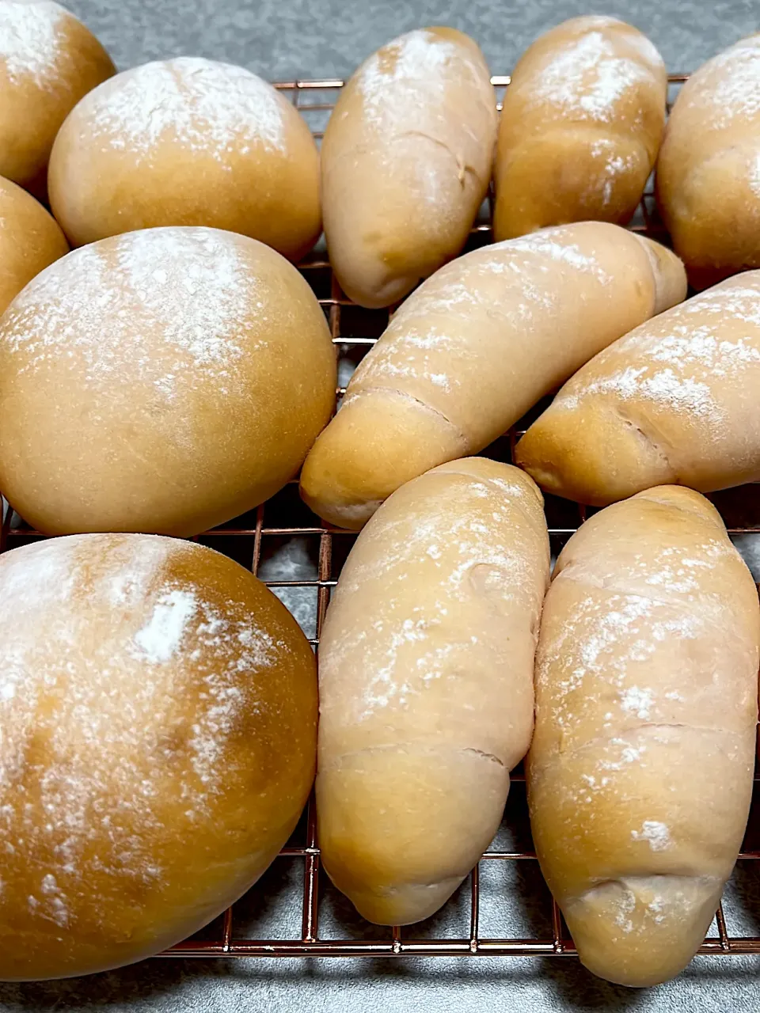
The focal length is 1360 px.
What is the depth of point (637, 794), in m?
0.344
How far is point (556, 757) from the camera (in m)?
0.358
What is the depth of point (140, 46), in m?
0.569
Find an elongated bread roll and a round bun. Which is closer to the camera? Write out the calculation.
Elongated bread roll: pixel (430, 684), depth: about 35.3 cm
Round bun: pixel (187, 158), depth: about 42.9 cm
Compare the depths: 35.3 < 42.9
Answer: elongated bread roll
